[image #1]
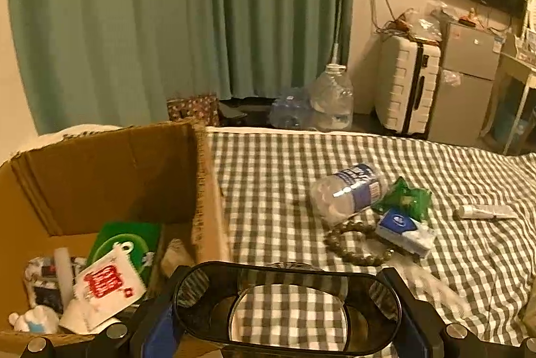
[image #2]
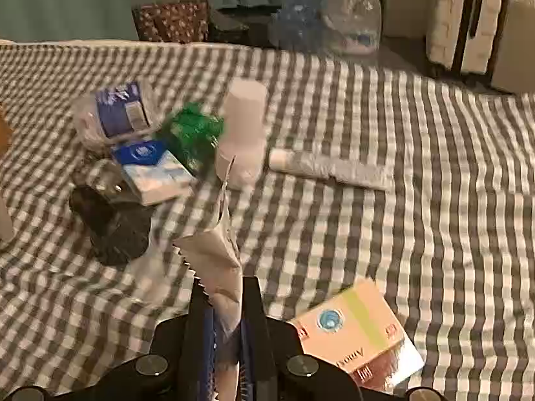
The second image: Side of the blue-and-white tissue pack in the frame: left.
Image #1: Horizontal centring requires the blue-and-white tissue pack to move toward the left.
